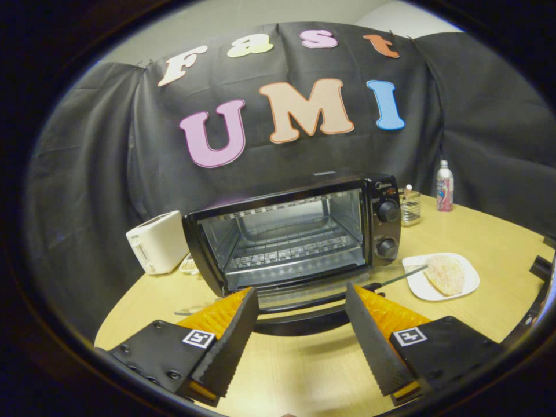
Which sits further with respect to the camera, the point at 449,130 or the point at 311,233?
the point at 449,130

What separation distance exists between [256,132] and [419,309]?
769mm

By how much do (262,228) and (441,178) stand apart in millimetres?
576

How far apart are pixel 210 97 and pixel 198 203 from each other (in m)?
0.529

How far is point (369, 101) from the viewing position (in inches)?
24.87

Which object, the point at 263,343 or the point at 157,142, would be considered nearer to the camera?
the point at 263,343

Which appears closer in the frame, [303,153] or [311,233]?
[311,233]

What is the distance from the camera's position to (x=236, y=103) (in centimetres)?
65.1

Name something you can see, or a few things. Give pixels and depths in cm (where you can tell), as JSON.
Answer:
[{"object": "smooth wooden bench", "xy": [488, 231]}, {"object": "food", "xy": [445, 274], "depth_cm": 20.6}, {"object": "oven", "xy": [291, 234], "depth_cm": 44.0}, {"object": "plate", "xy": [420, 285], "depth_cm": 21.5}, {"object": "toaster", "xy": [158, 242], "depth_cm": 44.7}]

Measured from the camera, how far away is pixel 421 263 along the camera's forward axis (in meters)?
0.263

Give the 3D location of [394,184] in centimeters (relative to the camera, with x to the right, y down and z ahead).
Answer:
(17.5, -4.4, 24.7)

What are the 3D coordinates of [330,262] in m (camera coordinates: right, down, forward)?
(0.091, 0.108, 0.310)

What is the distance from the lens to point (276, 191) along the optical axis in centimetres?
25.4

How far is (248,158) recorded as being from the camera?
2.333 feet

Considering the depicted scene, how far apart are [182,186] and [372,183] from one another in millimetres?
741

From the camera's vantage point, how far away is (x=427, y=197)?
2.093ft

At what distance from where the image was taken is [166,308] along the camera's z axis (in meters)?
0.298

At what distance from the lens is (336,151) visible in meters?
0.699
